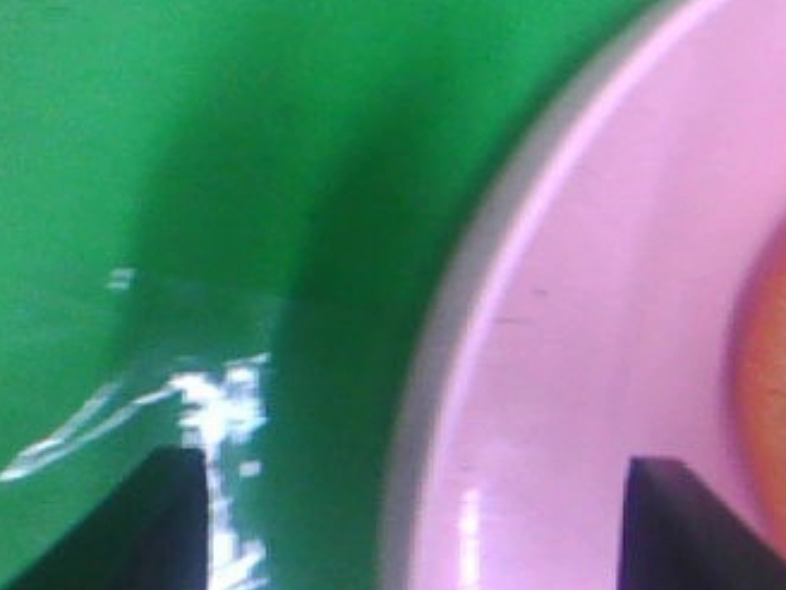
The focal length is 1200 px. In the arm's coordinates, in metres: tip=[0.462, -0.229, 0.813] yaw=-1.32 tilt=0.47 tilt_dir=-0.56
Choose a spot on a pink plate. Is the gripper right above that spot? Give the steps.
Pink plate: at (621, 416)
Where the gripper would land: (278, 418)
Error right in the image ≈ 0.058 m
Error up in the image ≈ -0.003 m
Image right, in the arm's axes = (cos(yaw), sin(yaw)) = (cos(-1.32), sin(-1.32)) = (0.248, -0.969)
Image up, in the arm's axes = (-sin(yaw), cos(yaw)) = (0.969, 0.248)
Move = error right × image right + error up × image up = 0.058 × (0.248, -0.969) + (-0.003) × (0.969, 0.248) = (0.011, -0.057) m
New position = tip + move = (0.462, -0.229) + (0.011, -0.057) = (0.473, -0.286) m
Length of the move = √(0.011² + (-0.057)²) = 0.058 m
Lined up (within 0.02 m)? 0.058 ≥ 0.02, so no
